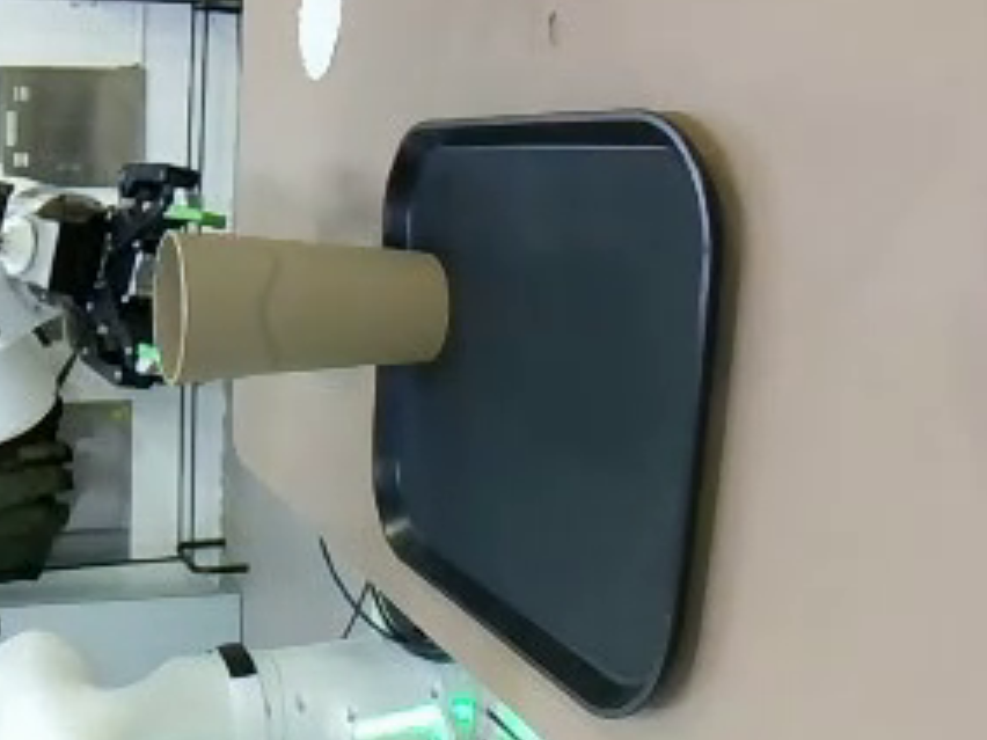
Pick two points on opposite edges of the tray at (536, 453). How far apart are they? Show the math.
Physical size ~ 26.3 cm
Edge pixels: (533, 662), (559, 117)
Size in the image = sqrt((559 - 533)**2 + (662 - 117)**2) = 546 px
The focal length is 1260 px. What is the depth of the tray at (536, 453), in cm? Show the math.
Distance = focal length * physical size / size in the image = 1260 * 26.3 / 546 = 60.7 cm
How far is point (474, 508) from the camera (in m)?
0.698
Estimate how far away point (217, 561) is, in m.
4.684
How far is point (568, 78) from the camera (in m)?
0.564
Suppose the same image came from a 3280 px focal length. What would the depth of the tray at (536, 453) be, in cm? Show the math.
Distance = focal length * physical size / size in the image = 3280 * 26.3 / 546 = 158.0 cm
